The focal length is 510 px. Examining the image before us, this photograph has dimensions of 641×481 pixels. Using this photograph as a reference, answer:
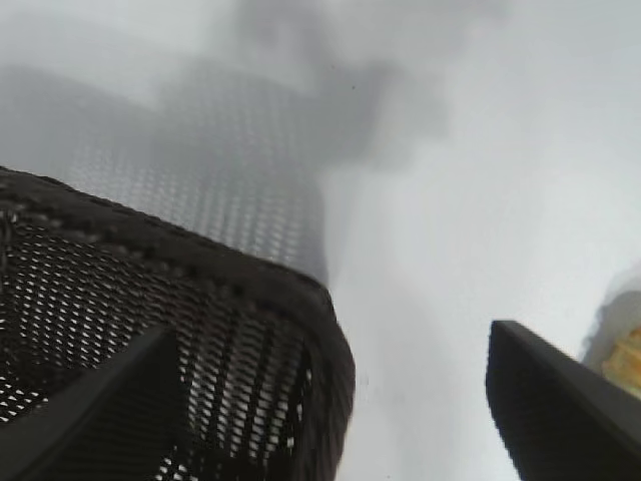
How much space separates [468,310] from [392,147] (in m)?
0.118

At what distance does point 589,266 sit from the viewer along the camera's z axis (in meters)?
0.313

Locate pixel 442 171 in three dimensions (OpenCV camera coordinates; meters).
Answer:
(0.078, -0.038, 0.337)

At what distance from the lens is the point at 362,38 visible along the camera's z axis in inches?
13.85

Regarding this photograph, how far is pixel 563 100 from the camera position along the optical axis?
318 mm

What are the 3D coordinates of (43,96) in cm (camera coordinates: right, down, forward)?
(-21.5, -10.2, 39.8)

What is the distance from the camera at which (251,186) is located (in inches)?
14.28

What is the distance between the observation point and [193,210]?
0.368 metres

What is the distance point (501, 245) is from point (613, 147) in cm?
8.6

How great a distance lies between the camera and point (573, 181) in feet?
1.037

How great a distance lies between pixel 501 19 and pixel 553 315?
0.616 feet

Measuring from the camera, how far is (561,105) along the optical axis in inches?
12.52

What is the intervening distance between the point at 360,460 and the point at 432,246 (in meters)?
0.151

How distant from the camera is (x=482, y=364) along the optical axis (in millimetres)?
330

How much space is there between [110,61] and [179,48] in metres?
0.058

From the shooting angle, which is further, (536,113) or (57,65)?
(57,65)

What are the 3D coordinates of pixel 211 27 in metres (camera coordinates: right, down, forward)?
(-0.078, -0.140, 0.359)

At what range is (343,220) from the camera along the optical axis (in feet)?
1.162

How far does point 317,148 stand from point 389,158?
0.051m
